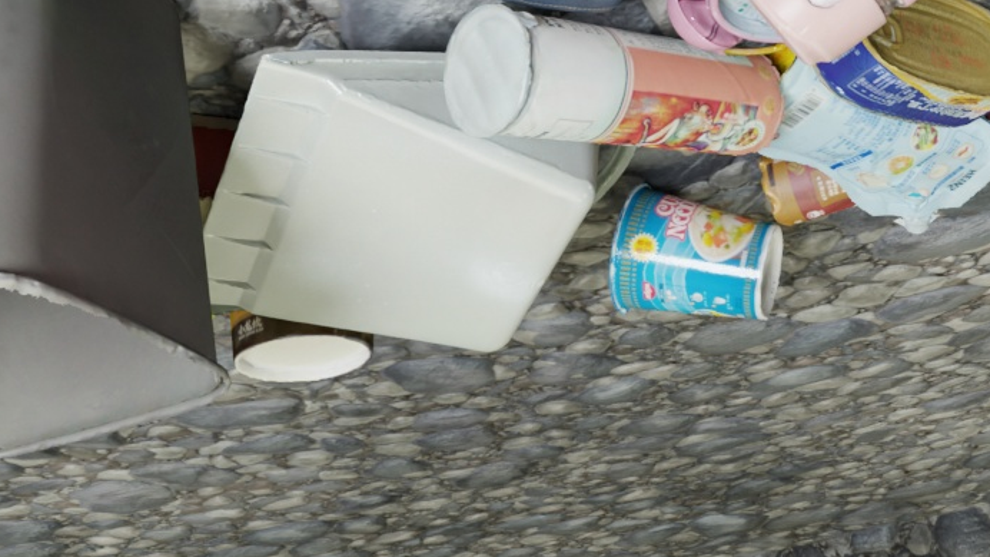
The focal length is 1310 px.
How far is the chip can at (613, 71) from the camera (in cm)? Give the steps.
Edges: (443, 71), (783, 95)
Physical size across the view ≈ 19.8 cm
Size in pixels = √((783 - 443)² + (95 - 71)²) = 341 px
Distance = focal length · physical size / size in pixels = 1310 · 19.8 / 341 = 76.1 cm
